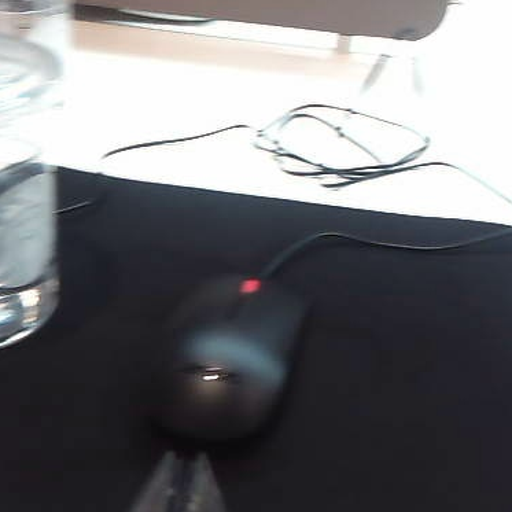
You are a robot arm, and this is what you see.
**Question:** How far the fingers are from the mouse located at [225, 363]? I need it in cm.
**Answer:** 15.7

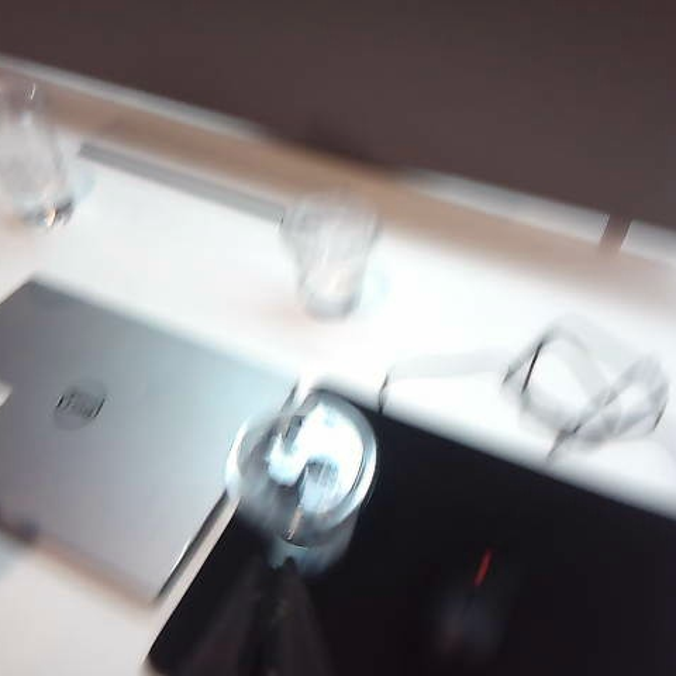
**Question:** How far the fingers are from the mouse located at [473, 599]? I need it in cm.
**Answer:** 39.3

